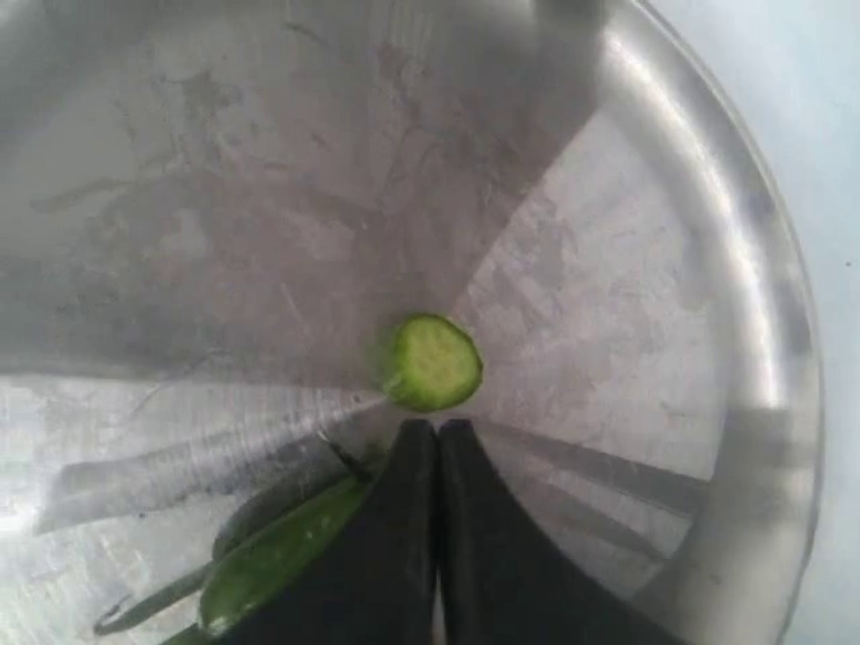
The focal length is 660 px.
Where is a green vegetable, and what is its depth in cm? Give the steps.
Position in the image: (432, 366)
Edges: (383, 362), (481, 362)
Apparent span = 481 - 383 = 98 px
Physical span ≈ 2.4 cm
Distance = focal length × physical span / apparent span = 660 × 2.4 / 98 = 16.2 cm
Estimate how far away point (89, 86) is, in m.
0.148
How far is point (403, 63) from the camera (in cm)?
17.9
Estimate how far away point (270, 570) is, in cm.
13.6
